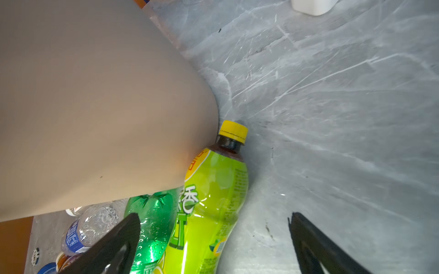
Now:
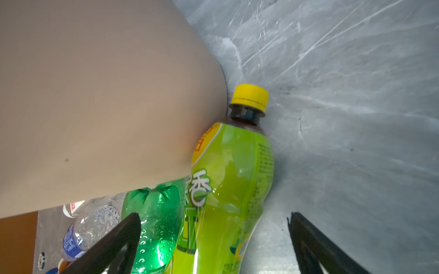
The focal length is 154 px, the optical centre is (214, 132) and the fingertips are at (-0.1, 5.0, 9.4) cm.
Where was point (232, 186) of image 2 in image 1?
[214, 199]
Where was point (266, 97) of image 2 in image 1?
[245, 132]
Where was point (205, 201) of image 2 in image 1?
[193, 210]
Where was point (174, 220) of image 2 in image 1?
[167, 223]
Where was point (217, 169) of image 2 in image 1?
[203, 186]
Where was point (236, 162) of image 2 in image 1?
[218, 182]
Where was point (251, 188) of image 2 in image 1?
[227, 202]
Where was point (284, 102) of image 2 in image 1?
[262, 134]
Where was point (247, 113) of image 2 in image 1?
[230, 144]
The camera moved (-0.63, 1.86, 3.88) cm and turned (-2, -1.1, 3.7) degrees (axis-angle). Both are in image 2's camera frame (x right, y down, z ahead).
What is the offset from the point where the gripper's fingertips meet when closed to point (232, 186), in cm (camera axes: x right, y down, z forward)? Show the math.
In image 1: (214, 199)
Lens distortion: small
Without the rotation = (214, 199) rotated by (2, 1.1, -3.7) degrees = (221, 193)
Shift in x = 221 − 232 = -11 px
Pixels from centre = 221 − 214 = 7 px
Depth = (focal length × move right − pixels from centre × move ahead) / shift = (154 × (-0.63) − 7 × 3.88) / (-11) = (-97.02 − 27.16) / (-11) = -124.18 / (-11) = 11.3 cm
Right of the camera ≈ 1.3 cm
Down from the camera ≈ 3.7 cm
Offset = (right, down, depth) − fingertips = (1.3, 3.7, 11.3) − (-0.1, 5.0, 9.4) = (1.4, -1.3, 1.9) cm
Would the fingertips close on that exact spot? no
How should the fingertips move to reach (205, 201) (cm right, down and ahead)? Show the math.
In image 1: (193, 210)
Lens distortion: small
Without the rotation = (193, 210) rotated by (2, 1.1, -3.7) degrees = (201, 204)
Shift in x = 201 − 205 = -4 px, too small to triangulate
Depth by eye ≈ 10.8 cm
Right of the camera ≈ -0.6 cm
Down from the camera ≈ 4.5 cm
Offset = (right, down, depth) − fingertips = (-0.6, 4.5, 10.8) − (-0.1, 5.0, 9.4) = (-0.5, -0.5, 1.4) cm
Would the fingertips close on that exact spot? maybe
